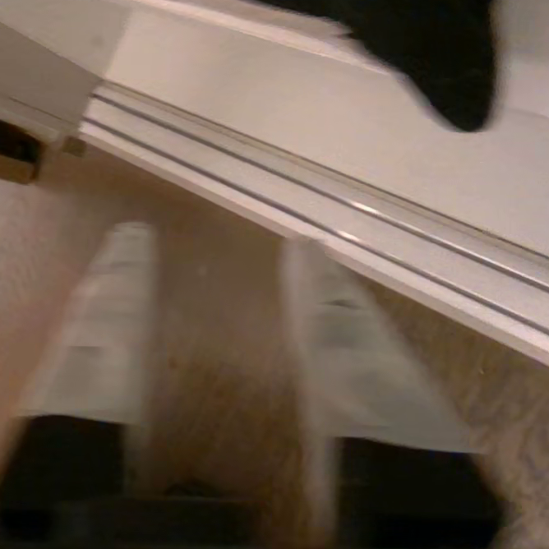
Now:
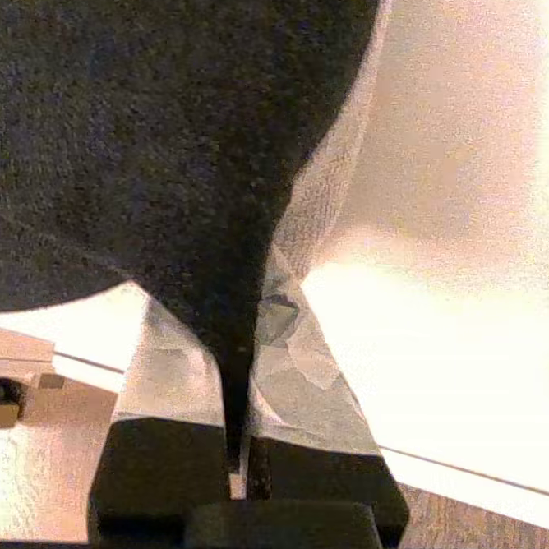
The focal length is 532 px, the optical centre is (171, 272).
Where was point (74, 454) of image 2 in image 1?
[83, 219]
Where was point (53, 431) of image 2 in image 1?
[66, 195]
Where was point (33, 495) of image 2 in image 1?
[36, 249]
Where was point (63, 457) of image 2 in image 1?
[72, 220]
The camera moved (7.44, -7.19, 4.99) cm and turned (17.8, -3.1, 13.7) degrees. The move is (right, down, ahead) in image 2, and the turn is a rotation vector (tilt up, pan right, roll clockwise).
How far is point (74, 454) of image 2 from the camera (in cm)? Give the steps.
In image 1: (83, 219)
Lens distortion: small
Corrected for the turn = (83, 219) rotated by (-17.8, 3.1, -13.7) degrees = (120, 404)
Disparity in y = 404 - 454 = -50 px
Pixels from centre = 404 - 272 = 132 px
Depth = (focal length * move down - pixels from centre * move ahead) / disparity = (532 * (-7.19) - 132 * 4.99) / (-50) = (-3825.08 - 658.68) / (-50) = -4483.76 / (-50) = 89.7 cm
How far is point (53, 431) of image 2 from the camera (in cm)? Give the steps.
In image 1: (66, 195)
Lens distortion: small
Corrected for the turn = (66, 195) rotated by (-17.8, 3.1, -13.7) degrees = (99, 384)
Disparity in y = 384 - 431 = -47 px
Pixels from centre = 384 - 272 = 112 px
Depth = (focal length * move down - pixels from centre * move ahead) / disparity = (532 * (-7.19) - 112 * 4.99) / (-47) = (-3825.08 - 558.88) / (-47) = -4383.96 / (-47) = 93.3 cm
